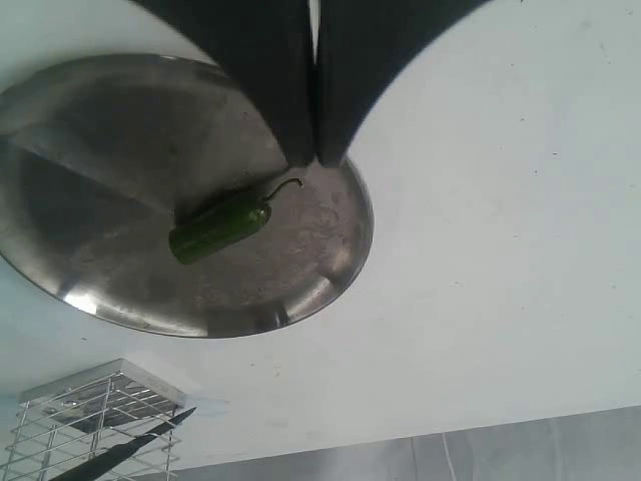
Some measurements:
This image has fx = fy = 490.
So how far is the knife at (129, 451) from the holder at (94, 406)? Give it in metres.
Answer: 0.092 meters
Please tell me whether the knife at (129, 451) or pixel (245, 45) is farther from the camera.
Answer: the knife at (129, 451)
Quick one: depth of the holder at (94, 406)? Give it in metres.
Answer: 0.578 meters
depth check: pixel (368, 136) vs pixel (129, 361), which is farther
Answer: pixel (129, 361)
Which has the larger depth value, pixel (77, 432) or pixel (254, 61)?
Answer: pixel (77, 432)
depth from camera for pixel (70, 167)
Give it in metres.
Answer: 0.294 meters
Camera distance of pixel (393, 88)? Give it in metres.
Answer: 0.258 meters
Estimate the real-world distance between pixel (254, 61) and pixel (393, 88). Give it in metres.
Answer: 0.200 meters
